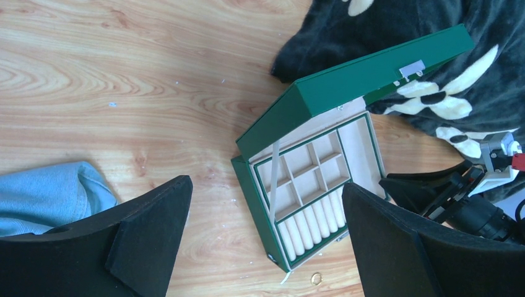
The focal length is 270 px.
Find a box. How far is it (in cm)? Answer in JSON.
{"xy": [312, 133], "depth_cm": 38.8}
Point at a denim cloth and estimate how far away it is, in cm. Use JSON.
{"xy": [51, 195], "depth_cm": 26.9}
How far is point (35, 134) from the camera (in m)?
0.291
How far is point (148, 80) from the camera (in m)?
0.342
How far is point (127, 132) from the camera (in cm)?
33.2
